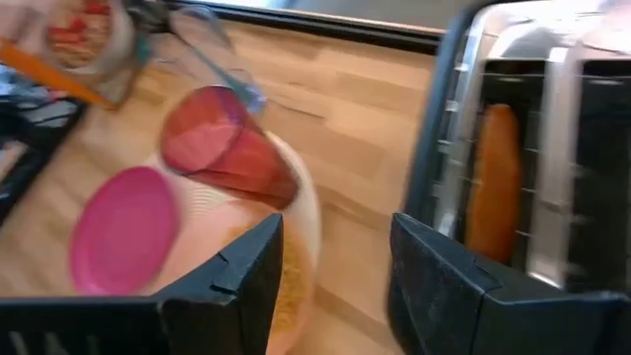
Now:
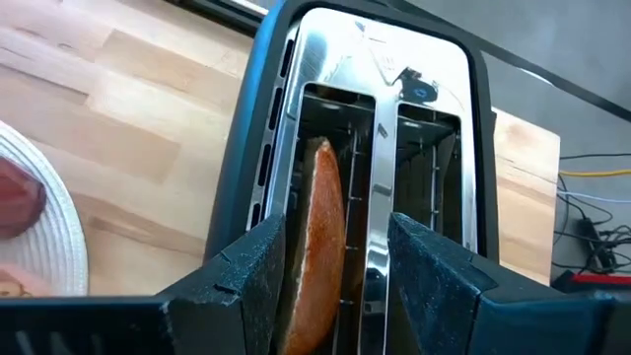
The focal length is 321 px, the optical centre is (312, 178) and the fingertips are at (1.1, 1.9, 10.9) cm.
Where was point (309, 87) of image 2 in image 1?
[488, 66]
